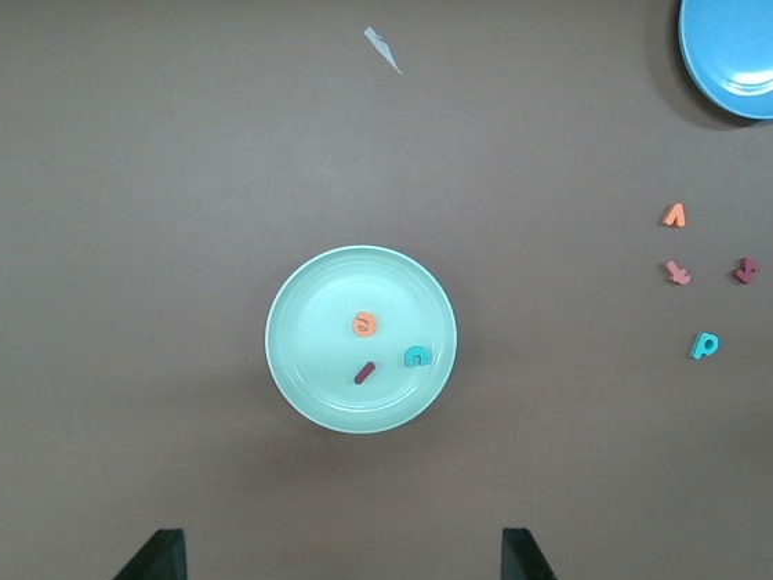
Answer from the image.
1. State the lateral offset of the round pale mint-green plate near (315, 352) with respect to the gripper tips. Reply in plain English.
Taken left-right from the claw, the round pale mint-green plate near (315, 352) is located 2.3 inches to the left.
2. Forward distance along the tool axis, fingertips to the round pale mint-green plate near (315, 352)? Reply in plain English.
Looking down the gripper's axis, the fingertips are behind the round pale mint-green plate near (315, 352) by 16.2 inches.
